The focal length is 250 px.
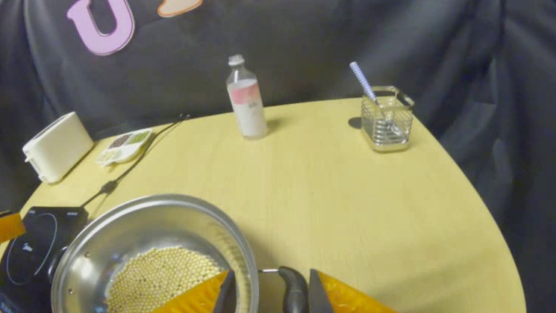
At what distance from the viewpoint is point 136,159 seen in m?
0.533

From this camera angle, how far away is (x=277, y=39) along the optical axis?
53.0cm

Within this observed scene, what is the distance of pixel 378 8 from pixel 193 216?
62.7cm

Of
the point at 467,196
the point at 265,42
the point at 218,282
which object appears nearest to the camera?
the point at 218,282

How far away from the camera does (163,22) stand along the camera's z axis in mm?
486

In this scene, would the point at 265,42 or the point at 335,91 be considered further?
the point at 335,91

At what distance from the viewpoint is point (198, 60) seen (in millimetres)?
572

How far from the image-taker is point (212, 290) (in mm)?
107

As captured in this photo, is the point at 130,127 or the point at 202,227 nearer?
the point at 202,227

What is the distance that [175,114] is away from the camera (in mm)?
685

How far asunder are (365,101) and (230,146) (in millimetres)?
295

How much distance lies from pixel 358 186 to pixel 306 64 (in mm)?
392

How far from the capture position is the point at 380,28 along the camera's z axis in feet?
1.575

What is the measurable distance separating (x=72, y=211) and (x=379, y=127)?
1.911 feet

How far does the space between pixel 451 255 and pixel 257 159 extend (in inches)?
14.65

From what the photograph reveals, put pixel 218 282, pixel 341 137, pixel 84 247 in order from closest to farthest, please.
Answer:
pixel 218 282 → pixel 84 247 → pixel 341 137

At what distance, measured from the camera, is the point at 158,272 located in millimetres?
252

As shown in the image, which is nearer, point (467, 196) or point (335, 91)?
point (467, 196)

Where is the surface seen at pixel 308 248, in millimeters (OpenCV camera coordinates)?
(38, 127, 274)

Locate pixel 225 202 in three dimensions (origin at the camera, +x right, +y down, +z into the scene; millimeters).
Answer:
(-84, 82, 367)

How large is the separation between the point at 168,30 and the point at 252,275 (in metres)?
0.651

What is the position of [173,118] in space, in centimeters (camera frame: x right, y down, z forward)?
(-32.4, -14.1, 69.4)

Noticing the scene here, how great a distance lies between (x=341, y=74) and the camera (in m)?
0.589
